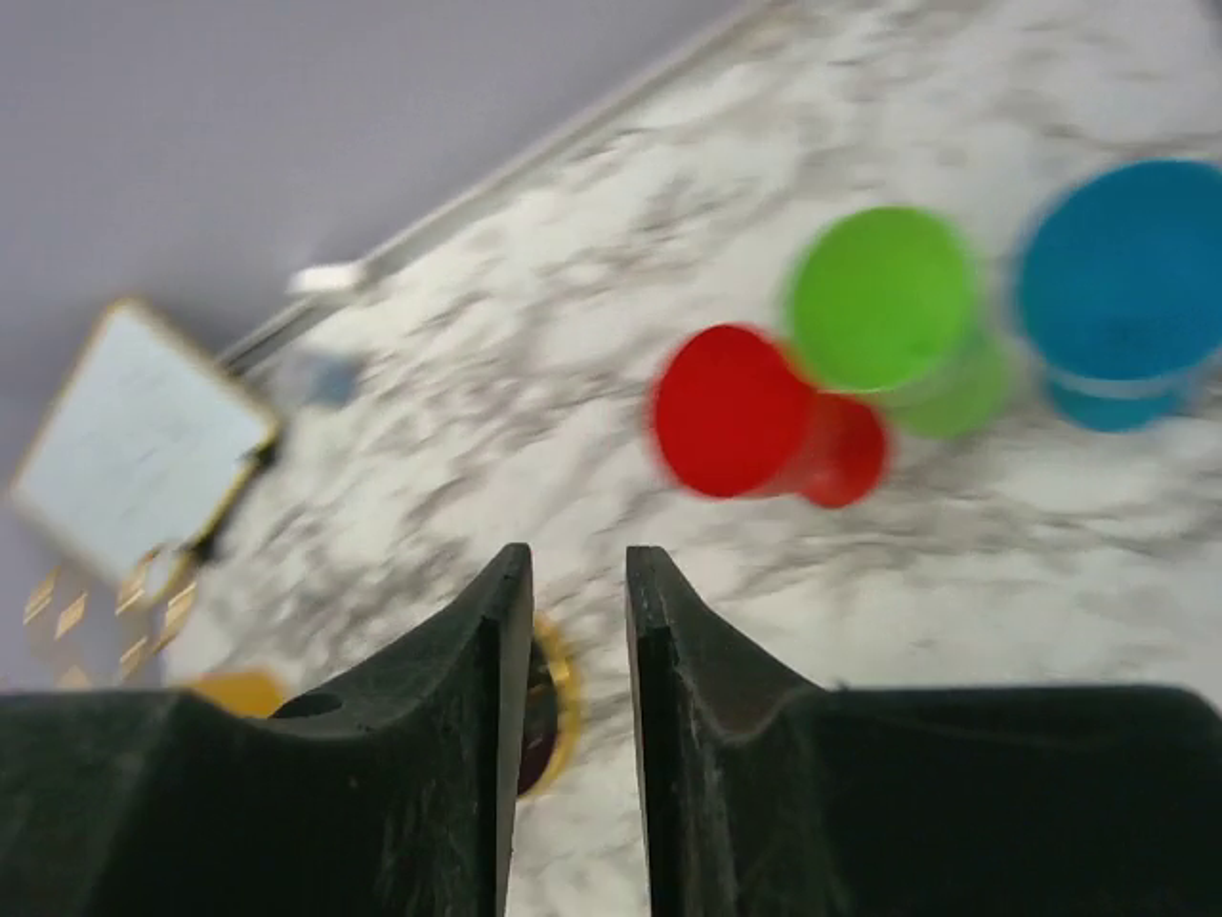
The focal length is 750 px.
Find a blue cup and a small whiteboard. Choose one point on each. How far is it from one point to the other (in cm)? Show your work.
Blue cup: pixel (1117, 297), depth: about 28.7 cm
Small whiteboard: pixel (149, 440), depth: about 80.6 cm
Difference in the image plane: about 69.8 cm
Depth difference = 80.6 - 28.7 = 51.9 cm
Total distance = sqrt(difference in the image plane^2 + depth difference^2) = sqrt(69.8^2 + 51.9^2) = 87.0 cm
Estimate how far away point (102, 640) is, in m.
0.882
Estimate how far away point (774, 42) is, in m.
0.550
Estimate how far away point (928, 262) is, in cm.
31.4
